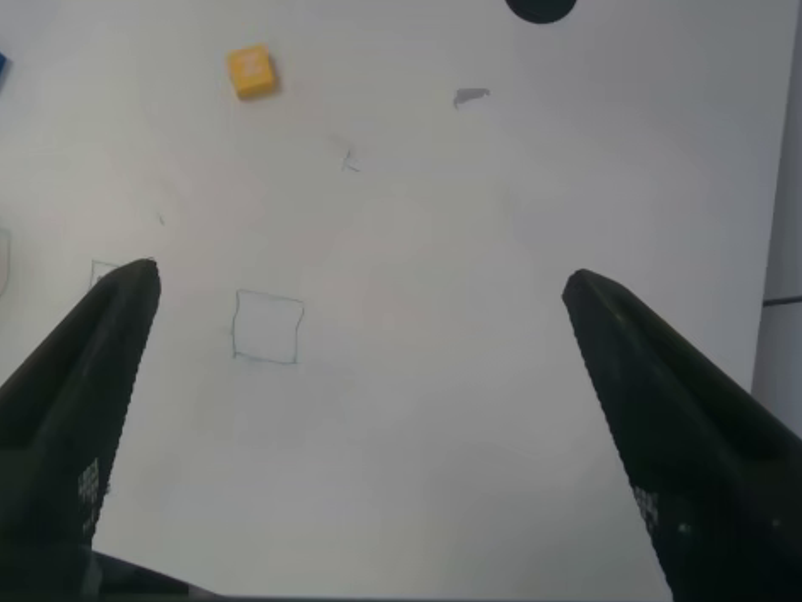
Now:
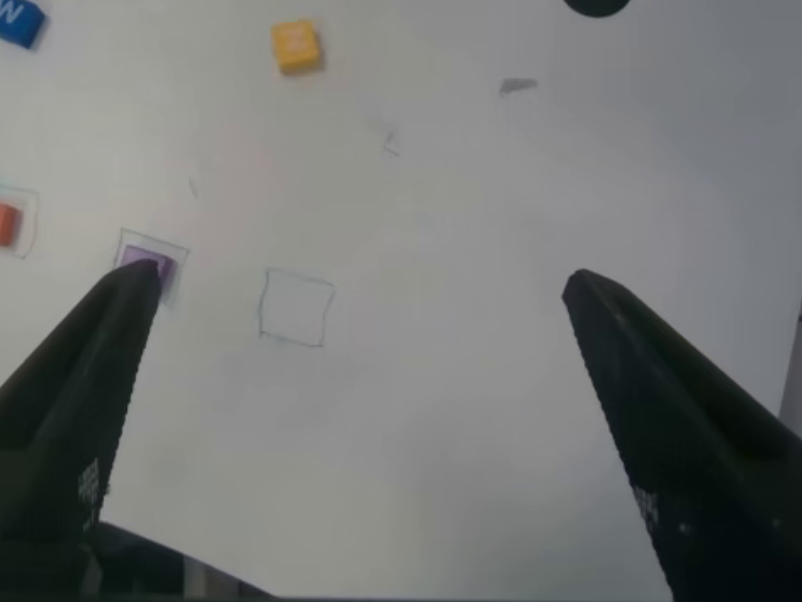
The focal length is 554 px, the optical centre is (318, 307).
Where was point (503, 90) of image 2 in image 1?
[458, 100]
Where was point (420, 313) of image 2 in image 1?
[391, 324]
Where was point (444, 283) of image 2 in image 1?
[412, 292]
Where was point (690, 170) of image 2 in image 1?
[646, 166]
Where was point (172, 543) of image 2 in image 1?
[161, 567]
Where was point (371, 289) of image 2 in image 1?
[341, 304]
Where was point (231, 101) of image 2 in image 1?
[192, 128]
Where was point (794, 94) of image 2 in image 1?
[740, 85]
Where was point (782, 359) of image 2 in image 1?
[749, 345]
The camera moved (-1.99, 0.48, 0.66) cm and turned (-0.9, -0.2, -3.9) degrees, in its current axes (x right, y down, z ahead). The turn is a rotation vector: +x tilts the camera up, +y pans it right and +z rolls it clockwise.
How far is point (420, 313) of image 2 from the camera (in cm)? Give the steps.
Same point in image 1: (391, 324)
Lens distortion: small
With the camera's turn undone = (391, 324) rotated by (0.9, 0.2, 3.9) degrees = (392, 320)
Parallax in x = 392 - 420 = -28 px
Pixels from centre = 392 - 318 = 74 px
Depth = (focal length × move right - pixels from centre × move ahead) / parallax = (554 × (-1.99) - 74 × 0.66) / (-28) = (-1102.46 - 48.84) / (-28) = -1151.3 / (-28) = 41.1 cm
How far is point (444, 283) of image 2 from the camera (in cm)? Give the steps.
Same point in image 1: (412, 292)
Lens distortion: small
With the camera's turn undone = (412, 292) rotated by (0.9, 0.2, 3.9) degrees = (415, 290)
Parallax in x = 415 - 444 = -29 px
Pixels from centre = 415 - 318 = 97 px
Depth = (focal length × move right - pixels from centre × move ahead) / parallax = (554 × (-1.99) - 97 × 0.66) / (-29) = (-1102.46 - 64.02) / (-29) = -1166.48 / (-29) = 40.2 cm
